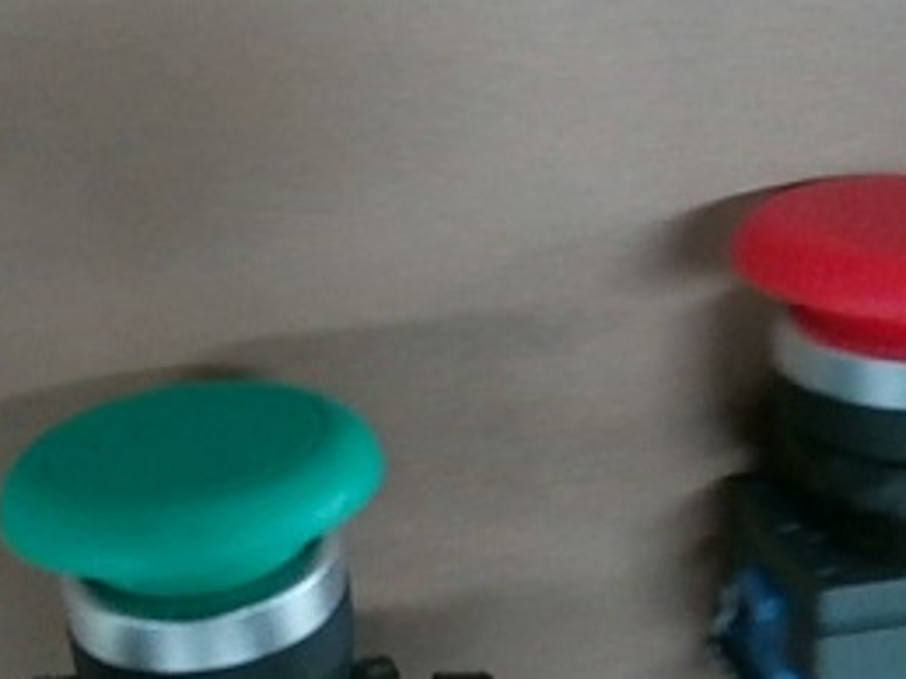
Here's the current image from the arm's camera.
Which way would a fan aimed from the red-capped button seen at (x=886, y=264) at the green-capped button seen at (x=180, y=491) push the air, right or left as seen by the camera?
left
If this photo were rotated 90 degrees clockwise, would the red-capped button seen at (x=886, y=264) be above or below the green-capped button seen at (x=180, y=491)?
below
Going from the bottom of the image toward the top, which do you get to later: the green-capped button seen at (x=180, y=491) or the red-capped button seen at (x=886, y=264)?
the red-capped button
